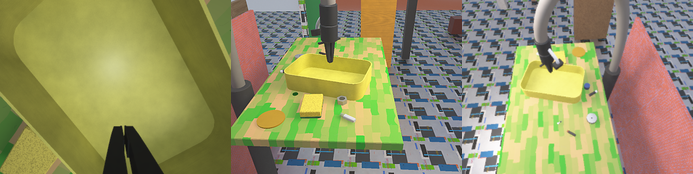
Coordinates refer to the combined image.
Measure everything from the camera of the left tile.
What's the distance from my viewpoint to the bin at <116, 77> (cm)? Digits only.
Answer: 18.2
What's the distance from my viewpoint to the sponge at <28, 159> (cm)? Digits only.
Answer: 17.8
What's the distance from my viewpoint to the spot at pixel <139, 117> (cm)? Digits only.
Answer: 19.5
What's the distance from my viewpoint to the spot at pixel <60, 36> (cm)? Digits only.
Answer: 17.0
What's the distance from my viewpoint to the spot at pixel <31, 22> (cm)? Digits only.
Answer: 16.6
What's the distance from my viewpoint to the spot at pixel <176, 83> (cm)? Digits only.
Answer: 18.6
